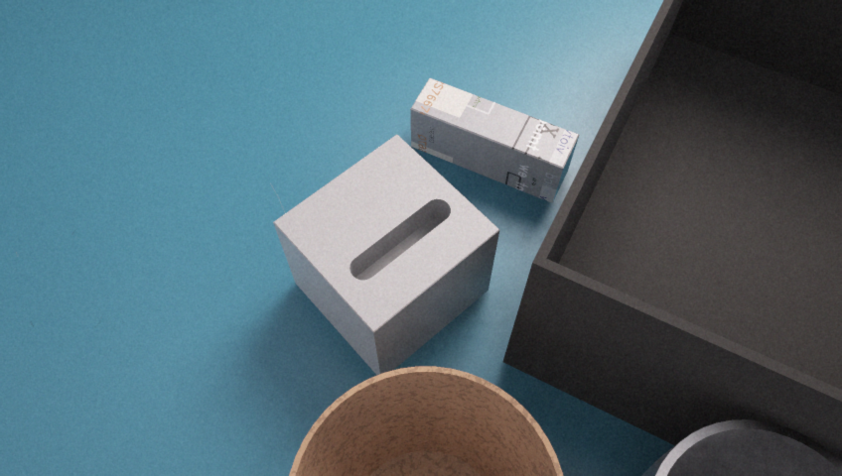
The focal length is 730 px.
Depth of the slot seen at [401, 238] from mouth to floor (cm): 2.0
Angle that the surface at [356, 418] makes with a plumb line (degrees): 9
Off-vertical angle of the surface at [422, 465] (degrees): 90
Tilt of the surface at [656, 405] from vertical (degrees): 0
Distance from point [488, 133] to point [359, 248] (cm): 12.5
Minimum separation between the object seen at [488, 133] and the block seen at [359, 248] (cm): 4.3
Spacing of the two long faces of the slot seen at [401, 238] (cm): 1.4
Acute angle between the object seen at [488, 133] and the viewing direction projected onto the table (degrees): 64
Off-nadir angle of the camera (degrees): 28
